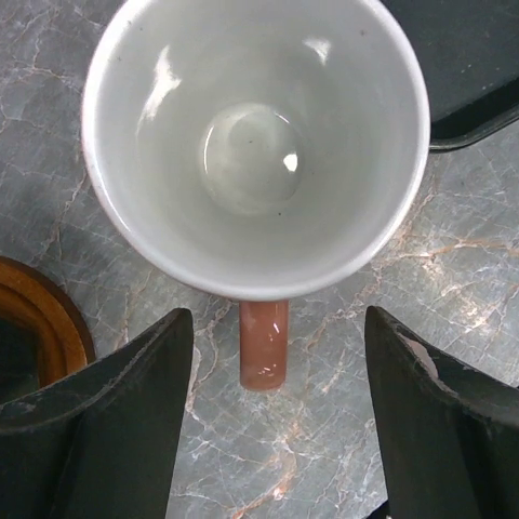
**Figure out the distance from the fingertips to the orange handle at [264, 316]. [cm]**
Approximately 1.0 cm.

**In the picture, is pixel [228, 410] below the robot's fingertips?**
Yes.

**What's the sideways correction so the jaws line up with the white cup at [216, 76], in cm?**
My estimate is 1.7 cm left.

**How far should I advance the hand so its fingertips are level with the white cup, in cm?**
That'd be 5.0 cm.

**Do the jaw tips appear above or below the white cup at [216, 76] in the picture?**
In the picture, the jaw tips are below the white cup at [216, 76].

